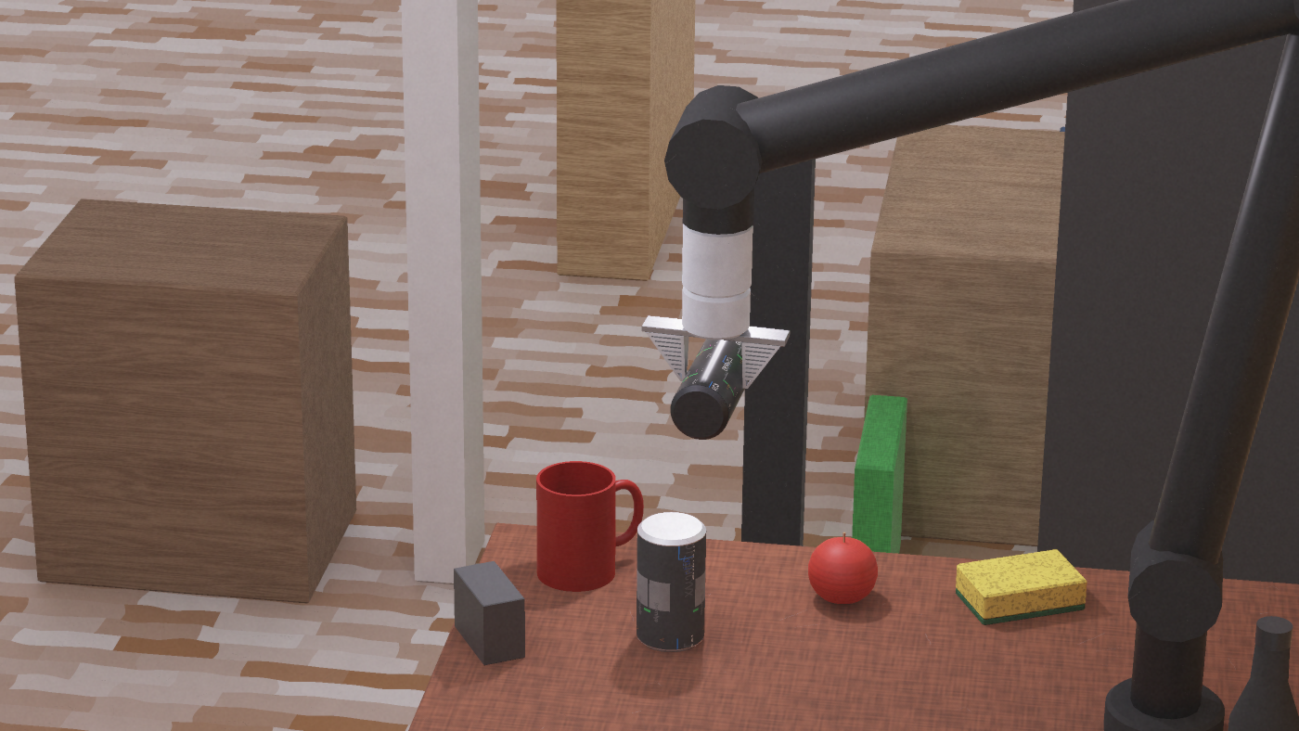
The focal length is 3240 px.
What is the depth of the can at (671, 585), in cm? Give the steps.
True size ≈ 13.4 cm
Opposite edges: (671, 512), (671, 651)
Size in pixels = 651 - 512 = 139 px
Depth = focal length · true size / size in pixels = 3240 · 13.4 / 139 = 312.3 cm
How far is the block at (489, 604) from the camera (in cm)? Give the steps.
True size ≈ 10.2 cm
Opposite edges: (488, 562), (491, 663)
Size in pixels = √((491 - 488)² + (663 - 562)²) = 101 px
Depth = focal length · true size / size in pixels = 3240 · 10.2 / 101 = 327.2 cm
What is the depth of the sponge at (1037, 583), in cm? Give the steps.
True size ≈ 12.4 cm
Opposite edges: (958, 596), (1083, 577)
Size in pixels = √((1083 - 958)² + (596 - 577)²) = 126 px
Depth = focal length · true size / size in pixels = 3240 · 12.4 / 126 = 318.9 cm
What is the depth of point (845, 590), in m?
3.188
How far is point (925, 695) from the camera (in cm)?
305.9
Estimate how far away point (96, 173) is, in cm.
607.7
